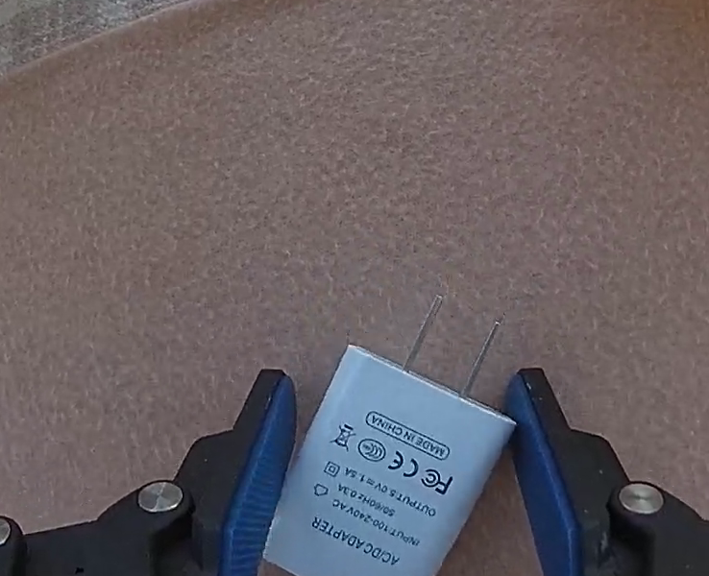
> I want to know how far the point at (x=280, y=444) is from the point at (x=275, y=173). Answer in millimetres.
Approx. 66 millimeters
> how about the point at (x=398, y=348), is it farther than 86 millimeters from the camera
Yes
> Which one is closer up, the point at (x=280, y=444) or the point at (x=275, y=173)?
The point at (x=280, y=444)
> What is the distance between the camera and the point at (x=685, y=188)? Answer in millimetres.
Approx. 125 millimeters
